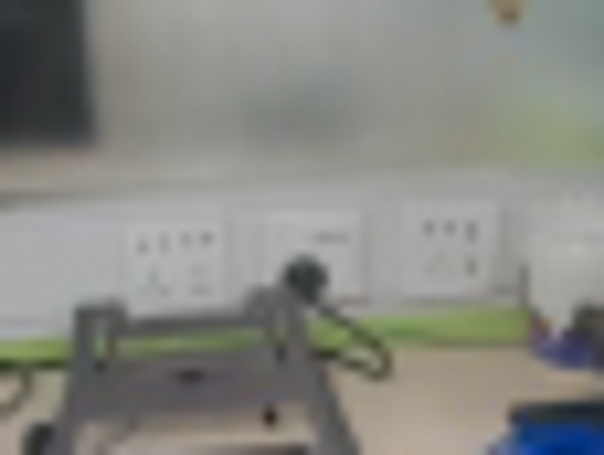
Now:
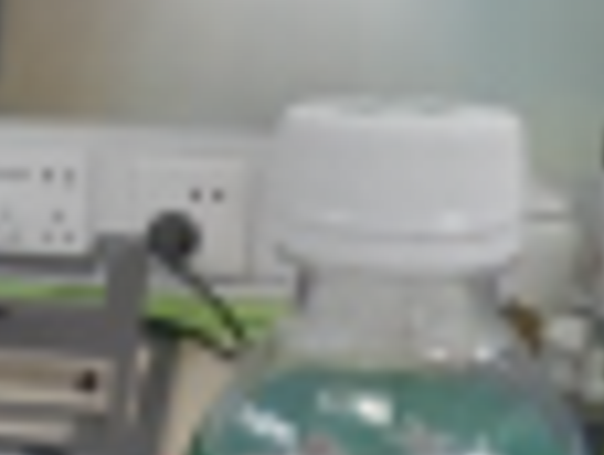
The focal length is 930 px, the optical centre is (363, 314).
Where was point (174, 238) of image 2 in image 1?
[307, 277]
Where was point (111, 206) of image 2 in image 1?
[246, 258]
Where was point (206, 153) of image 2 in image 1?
[326, 204]
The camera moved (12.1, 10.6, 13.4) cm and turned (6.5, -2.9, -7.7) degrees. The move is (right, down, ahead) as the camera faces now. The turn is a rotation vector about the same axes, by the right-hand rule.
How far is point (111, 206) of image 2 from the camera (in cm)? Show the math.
Match in image 1: (246, 258)
Lens distortion: too large to triangulate
Depth by eye ≈ 63.4 cm
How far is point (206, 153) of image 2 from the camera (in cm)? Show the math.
Match in image 1: (326, 204)
Lens distortion: small
Without the rotation = (326, 204) rotated by (-6.5, 2.9, 7.7) degrees = (381, 309)
Shift in x = 381 − 206 = 175 px
Pixels from centre = 381 − 363 = 18 px
Depth = (focal length × move right − pixels from centre × move ahead) ÷ shift = (930 × 12.1 − 18 × 13.4) ÷ 175 = (11253 − 241.2) ÷ 175 = 11011.8 ÷ 175 = 62.9 cm
